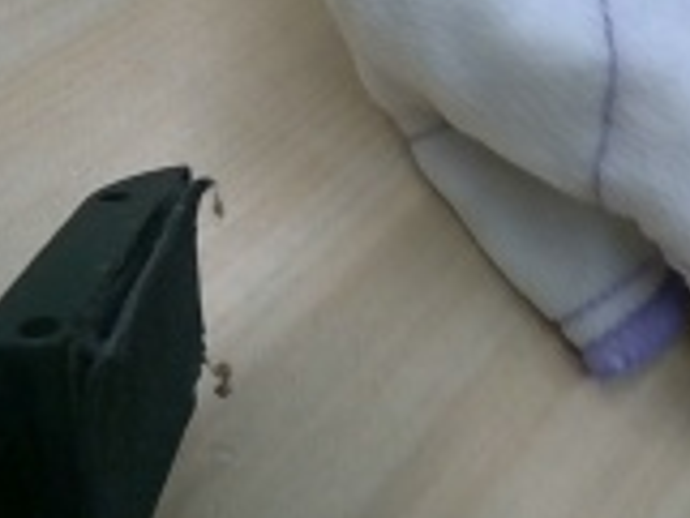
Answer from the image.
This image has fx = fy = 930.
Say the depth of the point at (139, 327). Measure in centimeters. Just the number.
7.8
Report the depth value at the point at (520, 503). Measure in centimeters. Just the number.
12.9
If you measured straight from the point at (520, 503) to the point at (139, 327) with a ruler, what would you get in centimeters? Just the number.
7.1
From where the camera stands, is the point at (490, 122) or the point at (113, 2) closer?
point at (490, 122)
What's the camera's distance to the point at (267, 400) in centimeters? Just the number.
12.7
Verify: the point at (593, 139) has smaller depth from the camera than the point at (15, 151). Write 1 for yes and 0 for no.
1
